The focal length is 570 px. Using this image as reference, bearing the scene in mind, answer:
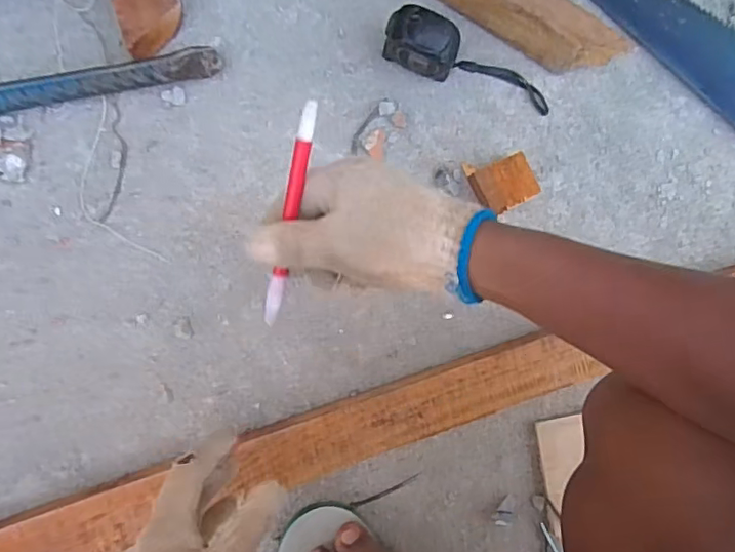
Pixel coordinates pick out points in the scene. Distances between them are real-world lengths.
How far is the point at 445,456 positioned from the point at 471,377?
3.49 inches

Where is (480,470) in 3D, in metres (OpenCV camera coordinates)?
(0.122, 0.207, 0.582)

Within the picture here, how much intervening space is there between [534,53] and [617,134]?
4.79 inches

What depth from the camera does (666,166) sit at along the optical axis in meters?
0.596

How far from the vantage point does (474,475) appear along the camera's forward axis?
58.3cm

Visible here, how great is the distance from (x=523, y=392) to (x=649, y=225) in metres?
0.233

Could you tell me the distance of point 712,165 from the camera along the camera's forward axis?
1.950 feet

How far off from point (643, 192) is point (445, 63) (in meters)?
0.253

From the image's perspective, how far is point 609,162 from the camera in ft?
1.951

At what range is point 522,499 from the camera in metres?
0.575

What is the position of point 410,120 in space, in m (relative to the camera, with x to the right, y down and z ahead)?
(0.049, -0.158, 0.604)

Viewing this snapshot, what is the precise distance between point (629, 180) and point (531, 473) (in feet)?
1.104

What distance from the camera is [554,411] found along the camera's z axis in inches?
22.23

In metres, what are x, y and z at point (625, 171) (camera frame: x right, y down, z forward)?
(0.284, -0.114, 0.597)

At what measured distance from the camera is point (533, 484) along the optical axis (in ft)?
1.895

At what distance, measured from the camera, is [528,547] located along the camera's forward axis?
0.574 metres

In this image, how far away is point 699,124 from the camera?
1.956ft

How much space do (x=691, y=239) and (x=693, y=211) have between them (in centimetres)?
3.1
